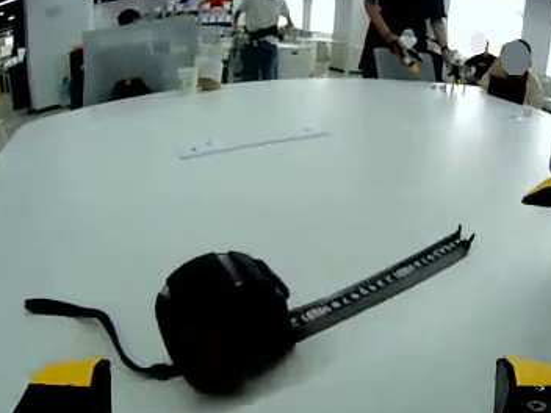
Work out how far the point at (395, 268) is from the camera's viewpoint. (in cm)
The depth is 29.9cm.
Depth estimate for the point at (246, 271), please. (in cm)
19.0cm, roughly.
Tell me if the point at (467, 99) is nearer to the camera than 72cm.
No.
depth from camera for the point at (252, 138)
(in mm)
Around 626mm.
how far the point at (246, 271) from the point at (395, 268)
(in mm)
Straight line: 172mm.
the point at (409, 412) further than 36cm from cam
No.
